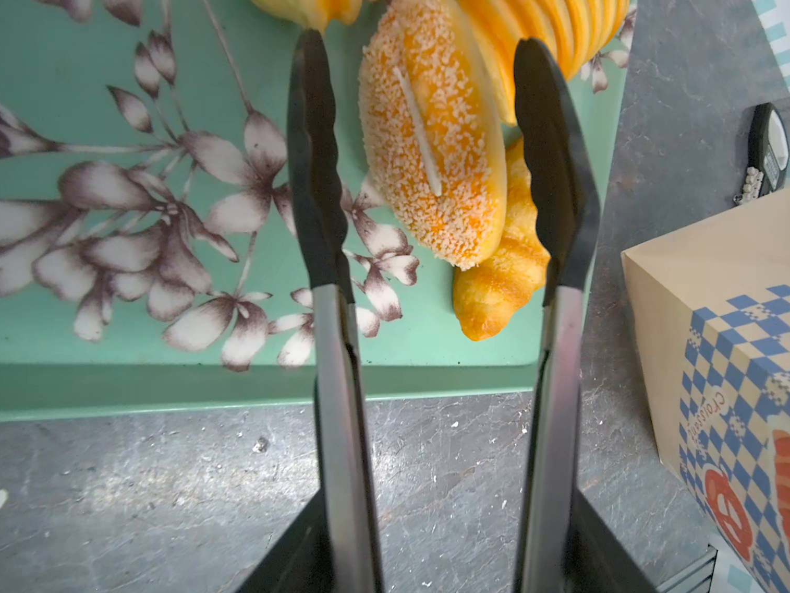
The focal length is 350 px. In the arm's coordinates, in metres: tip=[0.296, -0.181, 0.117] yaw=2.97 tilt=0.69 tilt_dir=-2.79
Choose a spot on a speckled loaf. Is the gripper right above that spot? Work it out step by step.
Speckled loaf: pixel (429, 157)
Where the gripper would land: (323, 385)
Offset right in the image ≈ 0.029 m
Offset up in the image ≈ 0.096 m
Image right, in the arm's axes = (cos(yaw), sin(yaw)) = (cos(2.97), sin(2.97)) = (-0.985, 0.171)
Image up, in the arm's axes = (-sin(yaw), cos(yaw)) = (-0.171, -0.985)
Move = offset right × image right + offset up × image up = 0.029 × (-0.985, 0.171) + 0.096 × (-0.171, -0.985) = (-0.045, -0.090) m
Target = tip + move = (0.296, -0.181) + (-0.045, -0.090) = (0.251, -0.271) m
Length of the move = √((-0.045)² + (-0.090)²) = 0.101 m
Lined up (within 0.02 m)? 0.101 ≥ 0.02, so no
